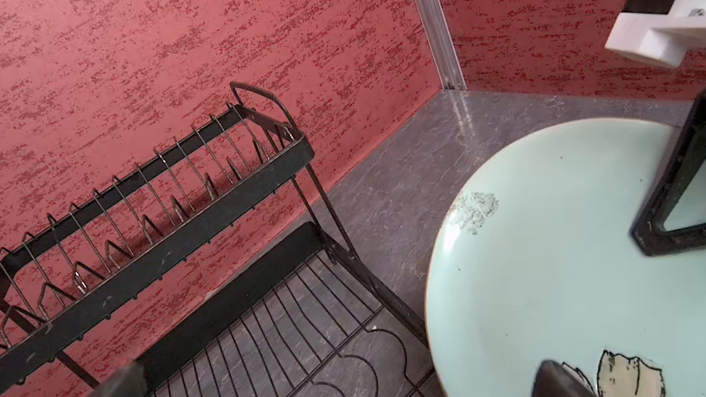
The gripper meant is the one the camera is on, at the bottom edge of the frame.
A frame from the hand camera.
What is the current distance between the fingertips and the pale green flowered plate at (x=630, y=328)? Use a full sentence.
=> Right now, the pale green flowered plate at (x=630, y=328) is 190 millimeters from the gripper tips.
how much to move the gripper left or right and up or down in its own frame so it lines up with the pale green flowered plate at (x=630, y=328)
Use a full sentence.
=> To center the pale green flowered plate at (x=630, y=328) on the tool axis, the gripper moves 154 millimeters right and 75 millimeters down.
